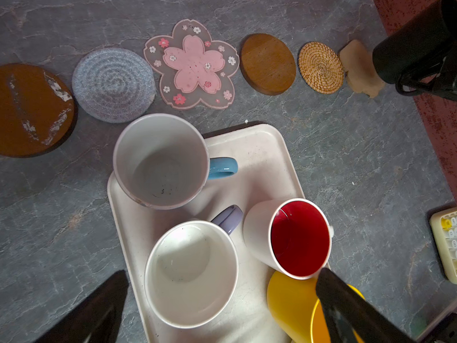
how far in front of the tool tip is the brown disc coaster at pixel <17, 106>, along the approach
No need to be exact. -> 17 centimetres
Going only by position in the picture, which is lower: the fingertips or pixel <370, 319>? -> Pixel <370, 319>
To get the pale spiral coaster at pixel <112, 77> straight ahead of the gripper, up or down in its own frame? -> Up
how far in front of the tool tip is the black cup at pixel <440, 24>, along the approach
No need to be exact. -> 27 centimetres
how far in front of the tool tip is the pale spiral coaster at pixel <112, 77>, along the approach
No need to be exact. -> 23 centimetres
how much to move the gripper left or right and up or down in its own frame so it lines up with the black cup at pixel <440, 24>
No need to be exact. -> Right by 32 centimetres, up by 14 centimetres
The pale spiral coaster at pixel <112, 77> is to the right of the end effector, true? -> No
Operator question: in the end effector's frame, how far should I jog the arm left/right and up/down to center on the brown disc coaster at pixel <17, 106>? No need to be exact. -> Left by 24 centimetres, up by 5 centimetres
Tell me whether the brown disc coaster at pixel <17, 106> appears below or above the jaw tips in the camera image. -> Above
